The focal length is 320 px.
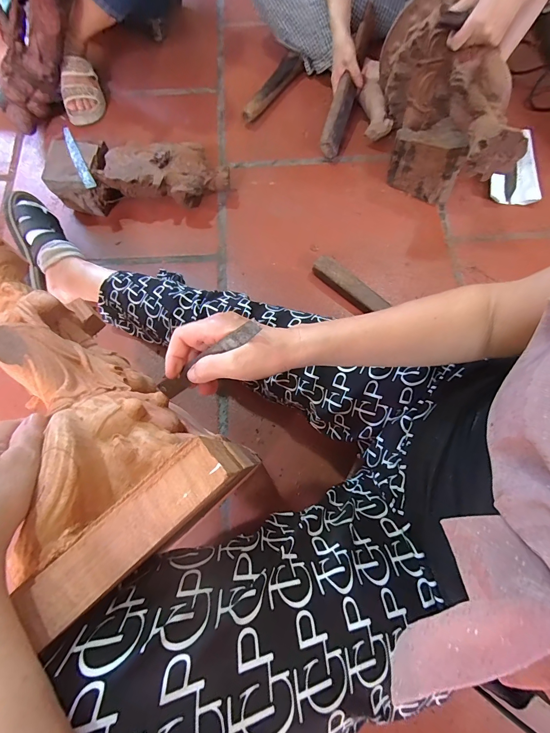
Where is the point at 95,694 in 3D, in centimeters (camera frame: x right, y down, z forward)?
(-9.5, 17.5, 17.2)

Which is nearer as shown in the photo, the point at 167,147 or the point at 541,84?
the point at 167,147

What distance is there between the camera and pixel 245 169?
31.15 inches

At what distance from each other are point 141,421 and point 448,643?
0.269 m

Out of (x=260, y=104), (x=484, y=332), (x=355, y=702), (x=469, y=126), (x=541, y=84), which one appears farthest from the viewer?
(x=541, y=84)

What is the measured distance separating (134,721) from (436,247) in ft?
2.784

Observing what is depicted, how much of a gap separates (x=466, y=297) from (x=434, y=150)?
0.529 m

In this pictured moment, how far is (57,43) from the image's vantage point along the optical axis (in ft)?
2.331

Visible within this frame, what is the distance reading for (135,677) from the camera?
0.592 feet

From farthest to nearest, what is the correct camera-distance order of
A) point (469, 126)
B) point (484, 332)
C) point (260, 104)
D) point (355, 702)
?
point (260, 104) → point (469, 126) → point (484, 332) → point (355, 702)

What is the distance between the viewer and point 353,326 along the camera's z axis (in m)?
0.307

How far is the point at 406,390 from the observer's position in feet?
1.321

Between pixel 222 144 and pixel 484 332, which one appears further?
pixel 222 144

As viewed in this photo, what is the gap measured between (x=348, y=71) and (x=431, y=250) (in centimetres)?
45.5

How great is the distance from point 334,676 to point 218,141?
0.988 m

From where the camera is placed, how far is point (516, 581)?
0.539 feet

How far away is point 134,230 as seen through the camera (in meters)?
0.744

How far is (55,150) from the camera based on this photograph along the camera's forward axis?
687mm

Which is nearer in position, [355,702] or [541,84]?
[355,702]

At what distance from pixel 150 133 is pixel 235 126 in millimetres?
217

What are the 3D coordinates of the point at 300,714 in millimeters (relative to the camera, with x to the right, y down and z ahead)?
(16, 220, 205)

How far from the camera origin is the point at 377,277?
712mm

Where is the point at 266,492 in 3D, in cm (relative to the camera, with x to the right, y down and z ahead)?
(-1.5, 22.9, 58.7)
